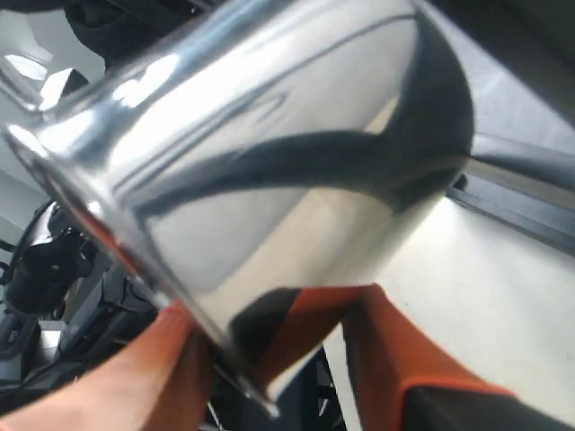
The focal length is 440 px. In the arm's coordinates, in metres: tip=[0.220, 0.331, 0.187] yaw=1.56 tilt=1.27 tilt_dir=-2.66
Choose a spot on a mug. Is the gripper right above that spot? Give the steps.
Mug: at (269, 153)
Where the gripper would land: right of the picture
Gap right in the picture ~ 0.044 m (as if seen from straight overhead; perspective puts the point's pixel left of the landing spot)
Gap up in the picture ~ 0.007 m
Picture right, in the arm's axes = (cos(yaw), sin(yaw)) = (cos(1.56), sin(1.56)) = (0.011, 1.000)
Picture up, in the arm's axes = (-sin(yaw), cos(yaw)) = (-1.000, 0.011)
Move = gap right * picture right + gap up * picture up = 0.044 * (0.011, 1.000) + 0.007 * (-1.000, 0.011) = (-0.007, 0.044) m
New position = tip + move = (0.220, 0.331) + (-0.007, 0.044) = (0.213, 0.375) m
Distance to move = sqrt((-0.007)**2 + 0.044**2) = 0.045 m
Lined up (within 0.02 m)? 0.045 >= 0.02, so no
